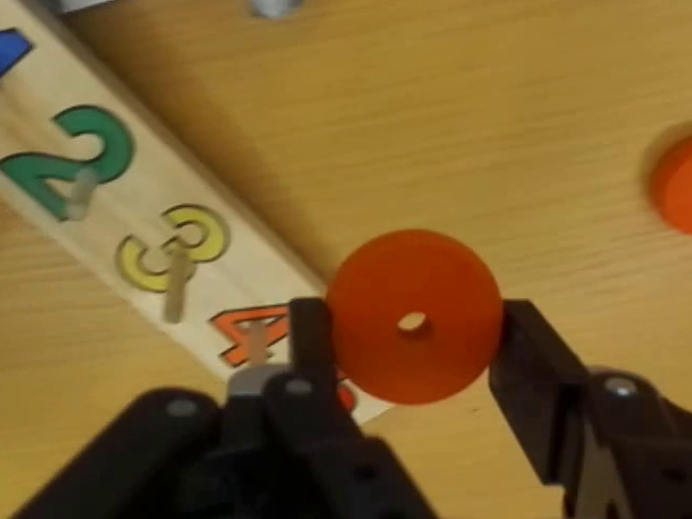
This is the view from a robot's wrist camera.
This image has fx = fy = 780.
**Straight-line distance, the spot at (629, 252) to the spot at (325, 21)? I need it in cm.**
13.8 centimeters

**Compared with the spot at (113, 63), is the orange disc at pixel (423, 270) closer to the camera? Yes or no?**
yes

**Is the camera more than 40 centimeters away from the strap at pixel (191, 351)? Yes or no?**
I don't see a strap.

